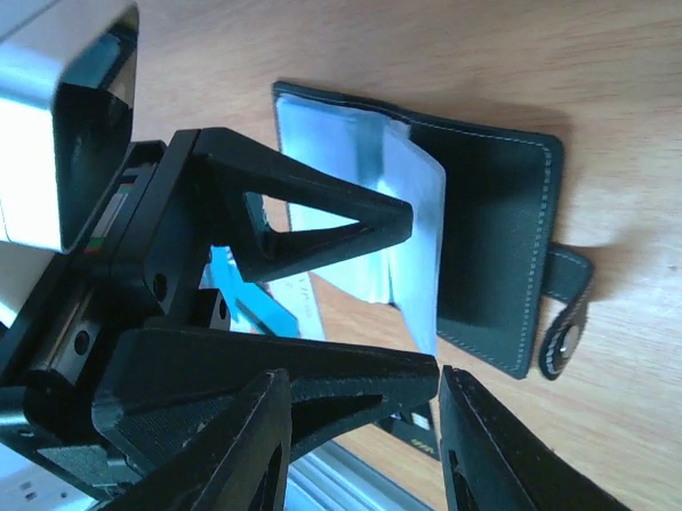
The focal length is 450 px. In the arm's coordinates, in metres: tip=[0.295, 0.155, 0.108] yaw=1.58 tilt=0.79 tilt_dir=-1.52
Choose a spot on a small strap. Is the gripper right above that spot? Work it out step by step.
Small strap: at (569, 270)
Where the gripper would land: (562, 241)
Gap right in the image ≈ 0.005 m
Gap up in the image ≈ -0.009 m
Image right, in the arm's axes = (cos(yaw), sin(yaw)) = (cos(1.58), sin(1.58)) = (-0.009, 1.000)
Image up, in the arm's axes = (-sin(yaw), cos(yaw)) = (-1.000, -0.009)
Move = gap right × image right + gap up × image up = 0.005 × (-0.009, 1.000) + (-0.009) × (-1.000, -0.009) = (0.009, 0.005) m
Goal = tip + move = (0.295, 0.155) + (0.009, 0.005) = (0.304, 0.160) m
Distance to move = √(0.009² + 0.005²) = 0.010 m
Lined up (within 0.02 m)? 0.010 < 0.02, so yes
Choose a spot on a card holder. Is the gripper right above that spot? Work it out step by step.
Card holder: at (498, 262)
Where the gripper would land: (562, 241)
Gap right in the image ≈ -0.019 m
Gap up in the image ≈ -0.014 m
Image right, in the arm's axes = (cos(yaw), sin(yaw)) = (cos(1.58), sin(1.58)) = (-0.009, 1.000)
Image up, in the arm's axes = (-sin(yaw), cos(yaw)) = (-1.000, -0.009)
Move = gap right × image right + gap up × image up = -0.019 × (-0.009, 1.000) + (-0.014) × (-1.000, -0.009) = (0.014, -0.019) m
Goal = tip + move = (0.295, 0.155) + (0.014, -0.019) = (0.309, 0.136) m
Distance to move = √(0.014² + (-0.019)²) = 0.024 m
Lined up (within 0.02 m)? 0.024 ≥ 0.02, so no
